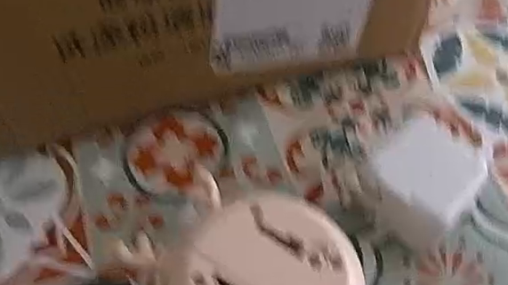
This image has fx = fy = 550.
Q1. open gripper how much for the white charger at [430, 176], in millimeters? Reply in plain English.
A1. For the white charger at [430, 176], the width is 45 millimeters.

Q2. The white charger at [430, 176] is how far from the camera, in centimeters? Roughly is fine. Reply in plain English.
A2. The estimated depth of the white charger at [430, 176] from the camera is 21 centimeters.

